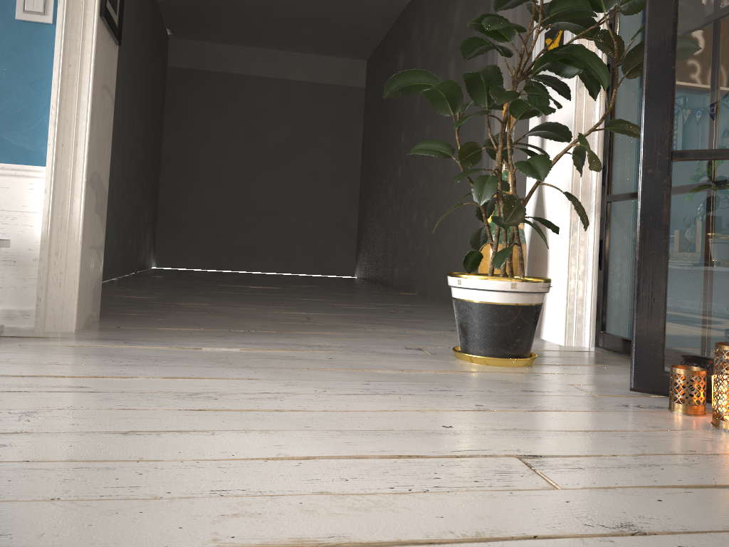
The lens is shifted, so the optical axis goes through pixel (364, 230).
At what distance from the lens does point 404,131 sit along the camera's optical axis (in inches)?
255

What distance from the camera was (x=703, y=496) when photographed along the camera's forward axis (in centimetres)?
99

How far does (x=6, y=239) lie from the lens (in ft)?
7.16

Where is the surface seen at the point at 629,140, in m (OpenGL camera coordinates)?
(1.08, 0.37, -2.57)

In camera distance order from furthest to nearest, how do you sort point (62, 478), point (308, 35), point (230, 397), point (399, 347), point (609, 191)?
point (308, 35) → point (609, 191) → point (399, 347) → point (230, 397) → point (62, 478)

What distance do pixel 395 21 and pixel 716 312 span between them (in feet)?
20.2

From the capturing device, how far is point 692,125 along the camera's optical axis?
1.69m

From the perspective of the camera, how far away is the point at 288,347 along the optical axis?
219 cm

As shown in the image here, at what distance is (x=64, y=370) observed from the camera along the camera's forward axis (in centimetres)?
163

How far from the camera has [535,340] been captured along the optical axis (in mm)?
2822

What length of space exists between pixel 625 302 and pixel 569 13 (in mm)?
1149

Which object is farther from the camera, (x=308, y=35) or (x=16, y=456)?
(x=308, y=35)

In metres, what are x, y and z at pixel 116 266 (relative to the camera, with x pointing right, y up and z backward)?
(-2.16, -0.32, -5.48)

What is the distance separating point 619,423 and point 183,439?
3.09 ft

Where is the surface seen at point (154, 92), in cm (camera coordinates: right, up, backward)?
(-238, 156, -713)

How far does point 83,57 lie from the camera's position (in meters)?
2.32

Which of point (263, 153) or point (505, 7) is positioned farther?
point (263, 153)

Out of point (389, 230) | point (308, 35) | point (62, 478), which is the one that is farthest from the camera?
point (308, 35)

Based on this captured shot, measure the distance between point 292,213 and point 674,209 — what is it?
7.02 metres

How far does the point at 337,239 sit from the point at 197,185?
77.9 inches

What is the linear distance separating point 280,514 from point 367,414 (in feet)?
1.83

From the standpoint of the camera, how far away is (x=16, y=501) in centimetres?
82
